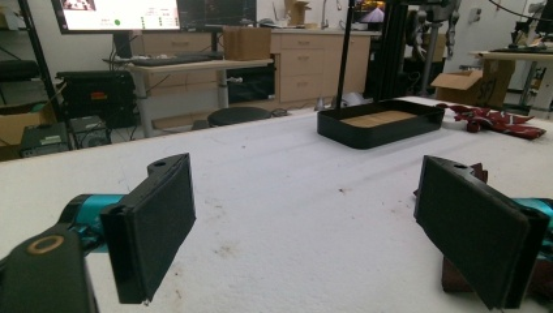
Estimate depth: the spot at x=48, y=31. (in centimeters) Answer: 226.6
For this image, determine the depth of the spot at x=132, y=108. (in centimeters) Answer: 224.6
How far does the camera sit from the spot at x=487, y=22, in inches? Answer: 129.5
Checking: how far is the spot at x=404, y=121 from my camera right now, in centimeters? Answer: 39.1
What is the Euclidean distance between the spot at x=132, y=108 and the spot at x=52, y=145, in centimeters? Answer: 114.4
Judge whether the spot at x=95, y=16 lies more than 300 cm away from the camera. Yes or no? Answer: No.
